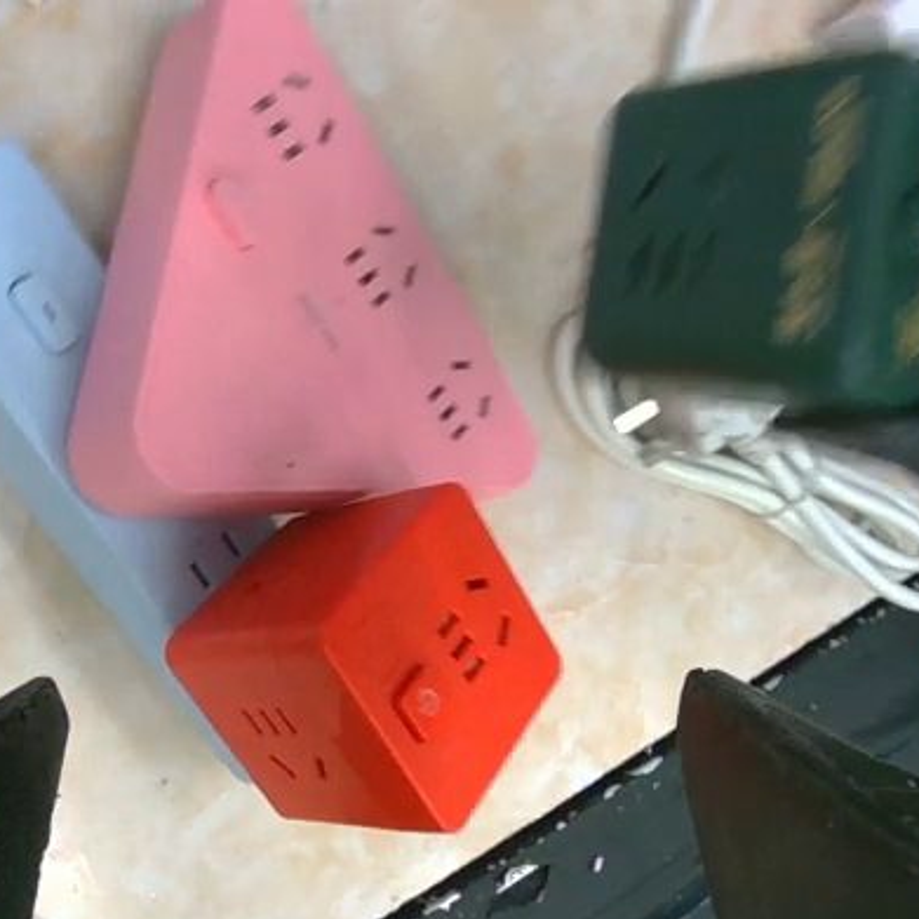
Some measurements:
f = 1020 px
[request] If the picture were rotated 90 degrees to the right, would the red cube socket sit below or above the dark green cube adapter?
[reply] above
[request] Suppose the red cube socket stays put and the dark green cube adapter is blown toward it. Would the dark green cube adapter drift to the right in the photo?
[reply] no
